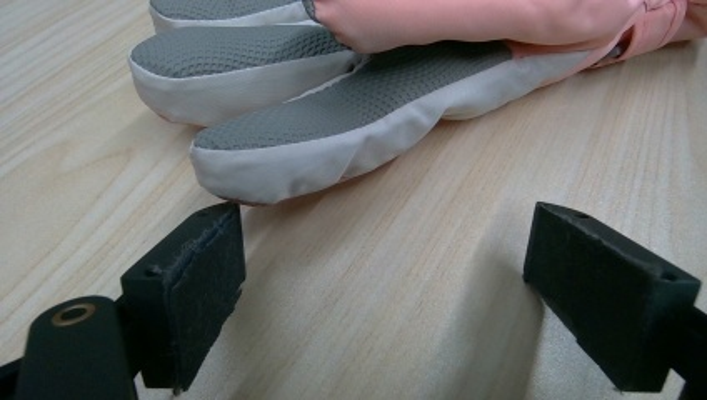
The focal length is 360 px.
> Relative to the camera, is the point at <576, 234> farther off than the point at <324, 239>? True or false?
false
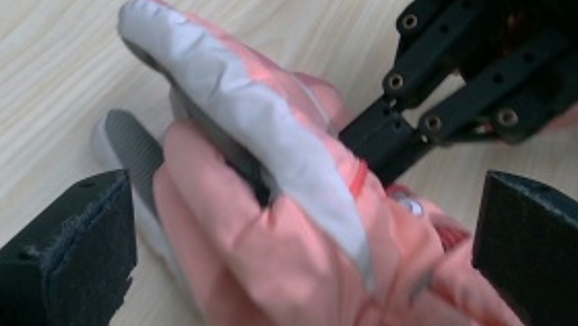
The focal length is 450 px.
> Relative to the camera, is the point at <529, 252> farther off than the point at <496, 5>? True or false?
false
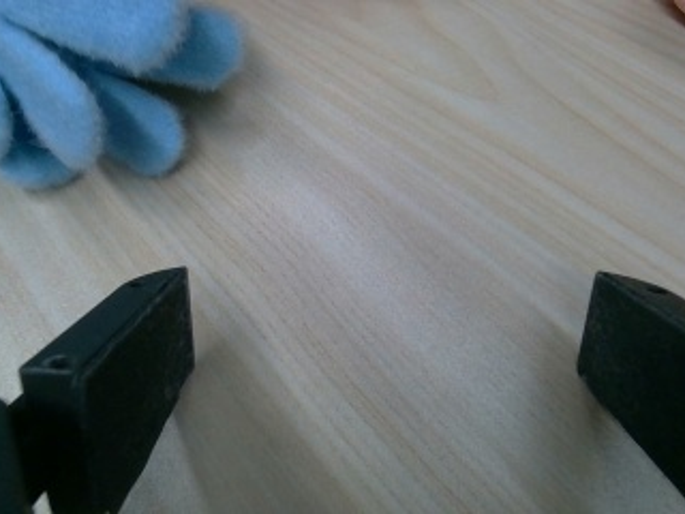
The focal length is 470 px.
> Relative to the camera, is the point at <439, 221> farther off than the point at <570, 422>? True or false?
true
